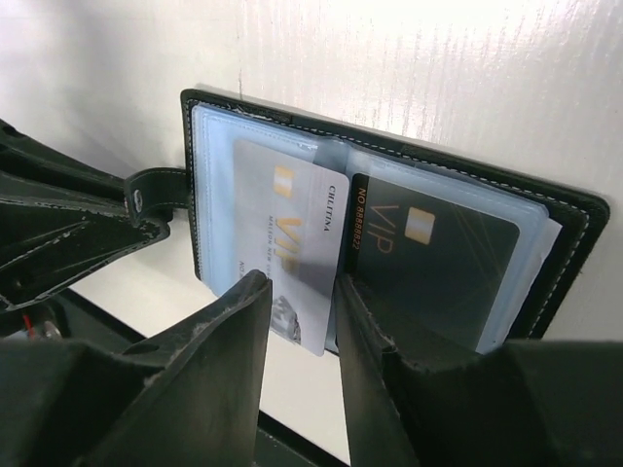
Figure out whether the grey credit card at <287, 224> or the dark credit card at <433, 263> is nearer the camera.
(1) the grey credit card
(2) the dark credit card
(2)
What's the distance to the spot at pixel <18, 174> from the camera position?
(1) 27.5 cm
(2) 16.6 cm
(2)
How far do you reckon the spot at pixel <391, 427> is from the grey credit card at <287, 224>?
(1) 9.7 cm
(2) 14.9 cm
(1)
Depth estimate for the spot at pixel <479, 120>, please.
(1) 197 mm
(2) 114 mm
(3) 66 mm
(2)
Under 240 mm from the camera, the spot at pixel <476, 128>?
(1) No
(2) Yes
(2)
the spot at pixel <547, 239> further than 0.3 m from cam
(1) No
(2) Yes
(1)
